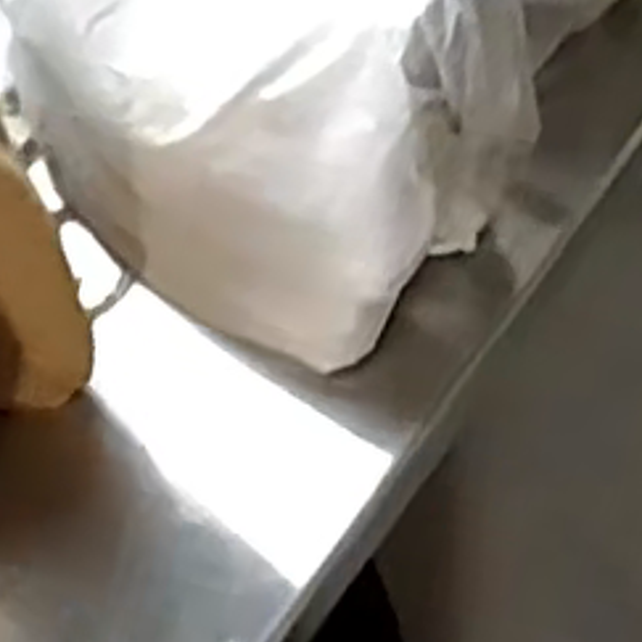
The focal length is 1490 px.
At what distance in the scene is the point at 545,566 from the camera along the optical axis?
709 millimetres

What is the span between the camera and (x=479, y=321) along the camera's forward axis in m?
0.52

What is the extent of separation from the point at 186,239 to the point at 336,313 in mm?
52

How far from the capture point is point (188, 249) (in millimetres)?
464

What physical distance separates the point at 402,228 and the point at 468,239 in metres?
0.05

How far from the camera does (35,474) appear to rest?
0.48 meters

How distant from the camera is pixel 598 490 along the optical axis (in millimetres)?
716

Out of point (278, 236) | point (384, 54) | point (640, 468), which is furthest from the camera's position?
point (640, 468)

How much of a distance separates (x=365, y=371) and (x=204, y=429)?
0.966ft

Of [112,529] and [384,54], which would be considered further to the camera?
[112,529]

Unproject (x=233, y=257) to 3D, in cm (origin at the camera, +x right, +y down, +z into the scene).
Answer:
(-2.7, -1.9, 45.6)

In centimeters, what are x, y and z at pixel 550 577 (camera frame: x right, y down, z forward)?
(10.9, 12.2, 70.7)

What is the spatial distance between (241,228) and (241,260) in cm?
1.3

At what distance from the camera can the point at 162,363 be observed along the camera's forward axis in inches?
30.04

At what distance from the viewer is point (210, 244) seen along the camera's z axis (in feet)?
1.50

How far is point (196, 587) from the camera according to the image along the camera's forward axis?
45.1cm

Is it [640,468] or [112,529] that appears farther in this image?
[640,468]

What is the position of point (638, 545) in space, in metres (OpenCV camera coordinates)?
(0.151, 0.107, 0.708)

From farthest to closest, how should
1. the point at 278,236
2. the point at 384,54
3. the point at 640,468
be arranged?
the point at 640,468 > the point at 278,236 > the point at 384,54

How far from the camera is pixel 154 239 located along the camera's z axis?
0.47 meters

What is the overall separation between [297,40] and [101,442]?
0.15m

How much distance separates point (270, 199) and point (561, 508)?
33.7 centimetres

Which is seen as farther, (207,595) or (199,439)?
(199,439)
